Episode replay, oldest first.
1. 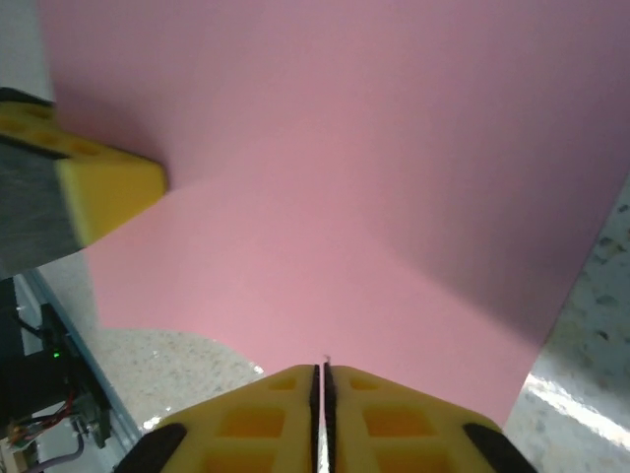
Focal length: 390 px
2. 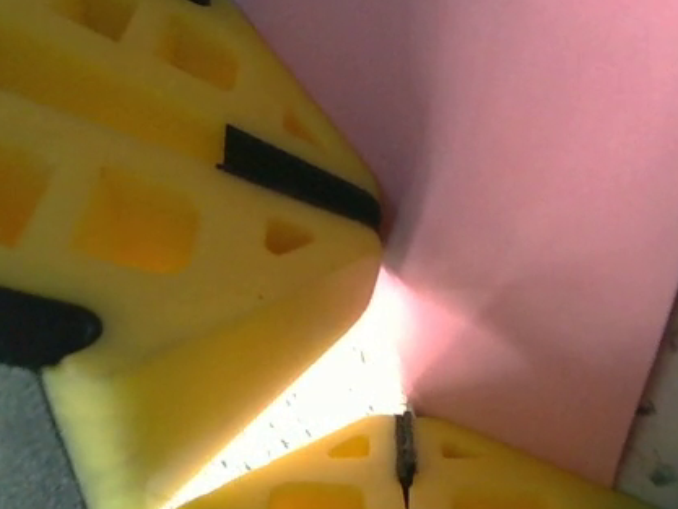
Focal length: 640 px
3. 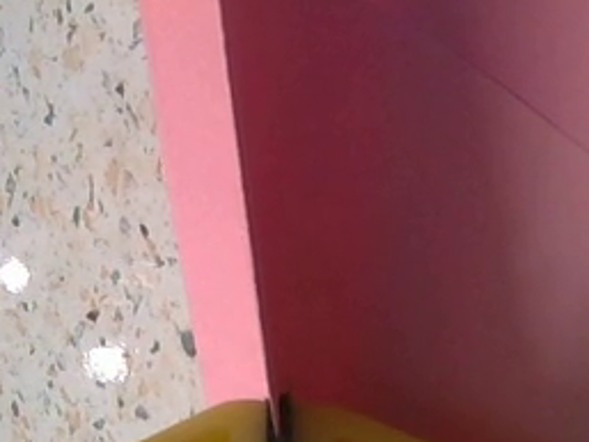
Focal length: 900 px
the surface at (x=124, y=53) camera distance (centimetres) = 12.7
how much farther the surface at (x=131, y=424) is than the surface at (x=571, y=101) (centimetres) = 5.5
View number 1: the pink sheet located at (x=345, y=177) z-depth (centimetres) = 13.0
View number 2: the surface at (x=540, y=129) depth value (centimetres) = 5.9
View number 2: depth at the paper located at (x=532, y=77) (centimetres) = 5.7
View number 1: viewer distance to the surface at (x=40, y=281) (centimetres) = 51.4
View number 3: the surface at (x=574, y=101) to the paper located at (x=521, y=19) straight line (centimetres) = 0.9
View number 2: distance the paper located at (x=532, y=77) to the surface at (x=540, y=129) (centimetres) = 0.5
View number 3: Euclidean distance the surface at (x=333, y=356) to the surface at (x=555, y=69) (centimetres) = 3.9
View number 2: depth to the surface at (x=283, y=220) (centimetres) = 6.7
